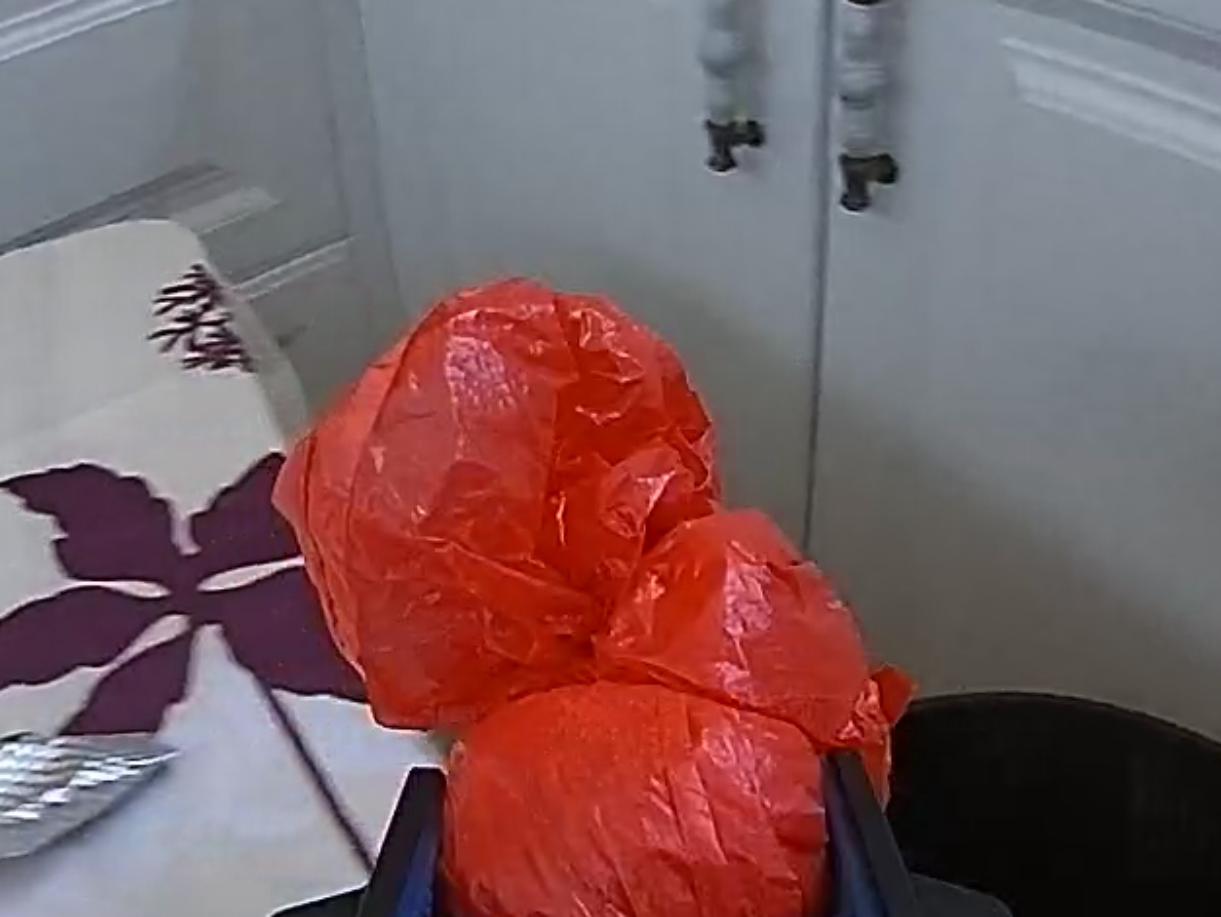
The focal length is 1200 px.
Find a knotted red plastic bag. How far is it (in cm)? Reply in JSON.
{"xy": [478, 502], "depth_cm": 12.0}
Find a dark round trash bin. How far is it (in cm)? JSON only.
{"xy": [1161, 871], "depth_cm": 43.0}
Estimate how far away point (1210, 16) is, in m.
0.35
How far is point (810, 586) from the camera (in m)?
0.12
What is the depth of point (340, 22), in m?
0.76
